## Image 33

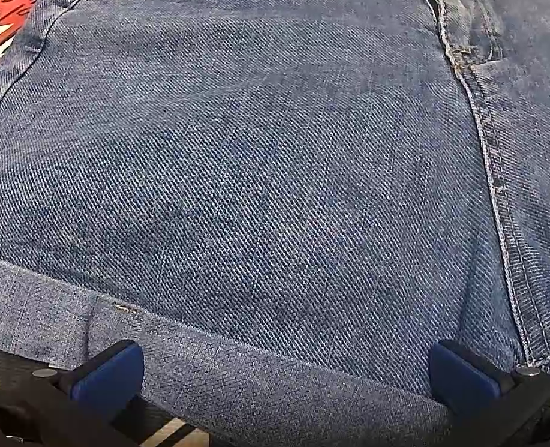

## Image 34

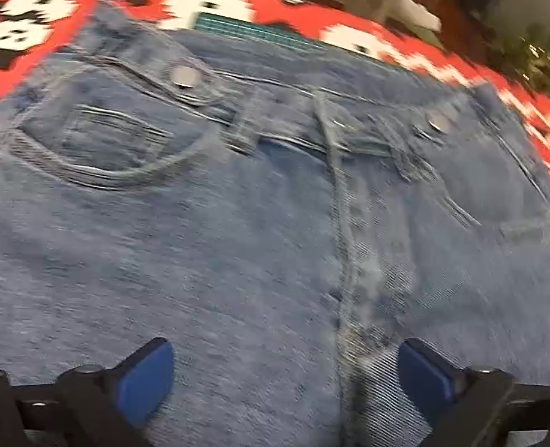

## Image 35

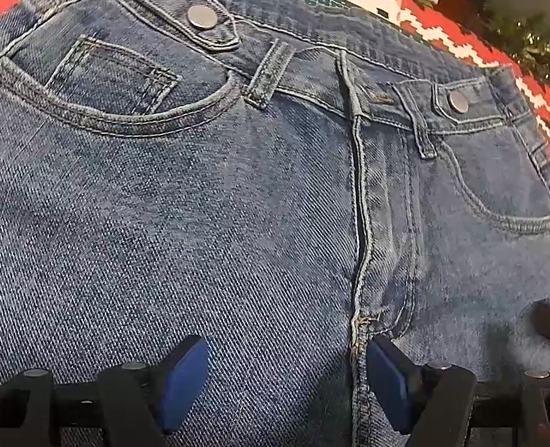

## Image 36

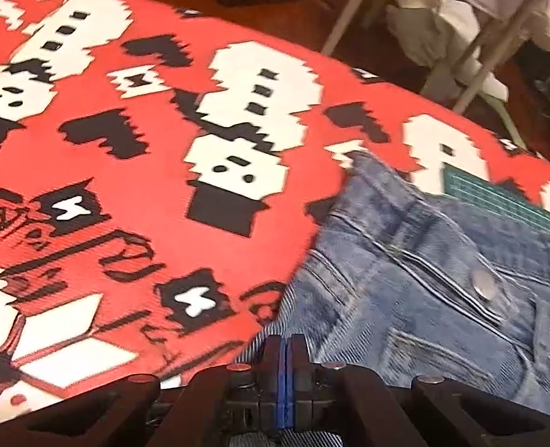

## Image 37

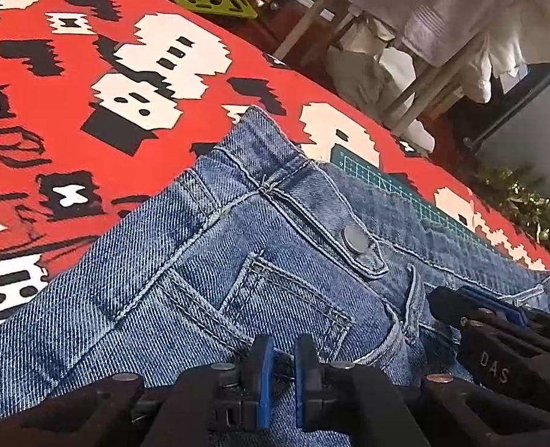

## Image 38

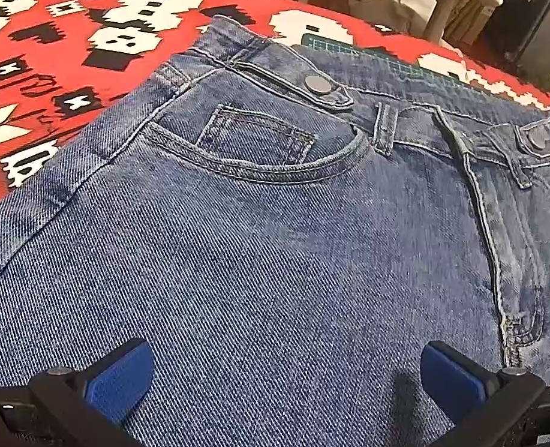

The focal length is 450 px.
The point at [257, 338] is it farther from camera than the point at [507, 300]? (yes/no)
No.
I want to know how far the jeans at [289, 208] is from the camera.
Approximately 8.1 inches.
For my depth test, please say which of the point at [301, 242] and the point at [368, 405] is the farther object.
The more distant is the point at [301, 242].
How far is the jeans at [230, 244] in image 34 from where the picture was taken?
8.2 inches.
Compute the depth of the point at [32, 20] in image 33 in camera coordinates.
It's about 8.1 inches away.
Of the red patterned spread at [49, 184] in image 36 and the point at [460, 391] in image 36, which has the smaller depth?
The point at [460, 391] in image 36, it seems.
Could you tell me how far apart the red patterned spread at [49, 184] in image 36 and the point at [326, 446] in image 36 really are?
roughly 6.4 inches
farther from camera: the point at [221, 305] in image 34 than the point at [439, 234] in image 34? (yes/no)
No.
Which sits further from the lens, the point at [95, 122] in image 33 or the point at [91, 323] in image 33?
The point at [95, 122] in image 33 is further away.
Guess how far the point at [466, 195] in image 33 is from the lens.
Close to 6.4 inches.
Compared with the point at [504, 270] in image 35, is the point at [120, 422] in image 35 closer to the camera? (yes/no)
Yes.
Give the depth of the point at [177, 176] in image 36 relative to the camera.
It's 8.2 inches away.
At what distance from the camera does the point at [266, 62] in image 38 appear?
I'd estimate 10.5 inches.
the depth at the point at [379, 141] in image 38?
Maybe 9.7 inches.
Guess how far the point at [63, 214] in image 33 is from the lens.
6.5 inches.
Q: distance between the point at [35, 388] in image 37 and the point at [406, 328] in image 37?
Close to 6.9 inches.
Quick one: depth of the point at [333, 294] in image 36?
The depth is 7.4 inches.
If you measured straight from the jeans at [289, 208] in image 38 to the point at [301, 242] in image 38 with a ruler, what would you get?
~0.7 inches
